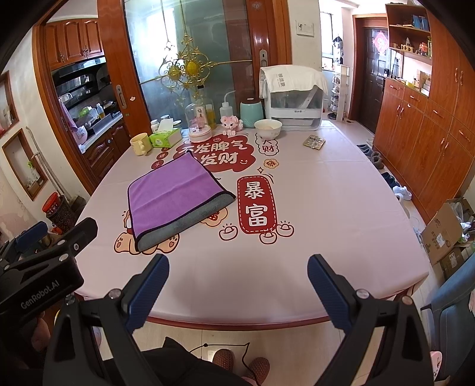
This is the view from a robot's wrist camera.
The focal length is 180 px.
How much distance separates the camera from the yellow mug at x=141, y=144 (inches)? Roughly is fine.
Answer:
28 inches
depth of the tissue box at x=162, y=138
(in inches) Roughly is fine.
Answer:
29 inches
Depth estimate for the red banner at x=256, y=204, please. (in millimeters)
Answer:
476 millimeters
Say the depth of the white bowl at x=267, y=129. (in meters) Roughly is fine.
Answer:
0.66 meters
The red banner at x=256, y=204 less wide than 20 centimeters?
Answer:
yep
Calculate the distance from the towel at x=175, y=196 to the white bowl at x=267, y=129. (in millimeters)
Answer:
424 millimeters
